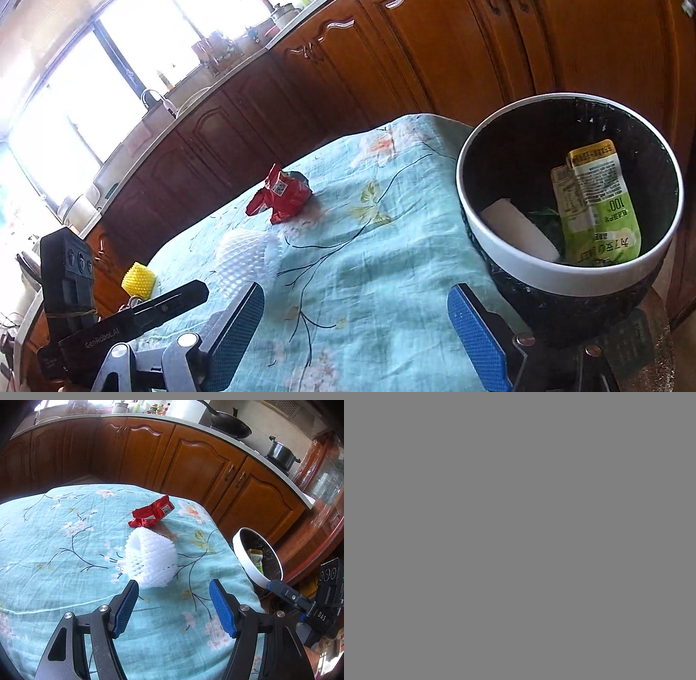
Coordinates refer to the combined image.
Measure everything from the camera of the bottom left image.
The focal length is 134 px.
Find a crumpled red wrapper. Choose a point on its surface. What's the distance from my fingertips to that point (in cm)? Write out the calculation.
Where the fingertips would meet: at (173, 582), depth ≈ 13.1 cm
Crumpled red wrapper: at (151, 514), depth ≈ 21.9 cm
Forward = object depth − fingertip depth = 21.9 − 13.1 = 8.8 cm
Right of the fingertips ≈ -3.7 cm
Down from the fingertips ≈ -9.2 cm
Total distance = √(forward² + right² + down²) = √(8.8² + (-3.7)² + (-9.2)²) = 13.3 cm
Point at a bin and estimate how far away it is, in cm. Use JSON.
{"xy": [249, 561], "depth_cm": 27.3}
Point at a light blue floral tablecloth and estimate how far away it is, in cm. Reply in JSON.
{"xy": [64, 540], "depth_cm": 17.5}
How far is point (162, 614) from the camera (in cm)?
16.6
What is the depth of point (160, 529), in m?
0.272
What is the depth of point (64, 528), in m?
0.187
